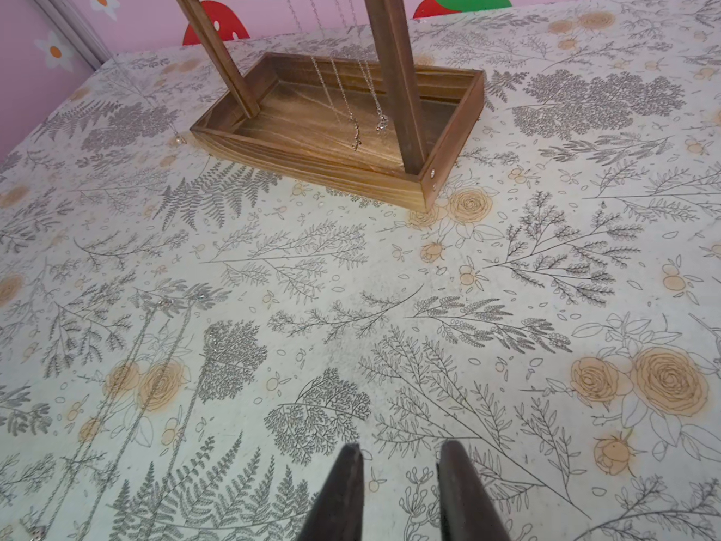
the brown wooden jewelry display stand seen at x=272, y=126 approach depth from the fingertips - 41.3 cm
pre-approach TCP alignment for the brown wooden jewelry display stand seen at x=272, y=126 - 16.1 cm to the left, then 1.9 cm up
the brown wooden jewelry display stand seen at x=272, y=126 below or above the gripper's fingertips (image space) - above
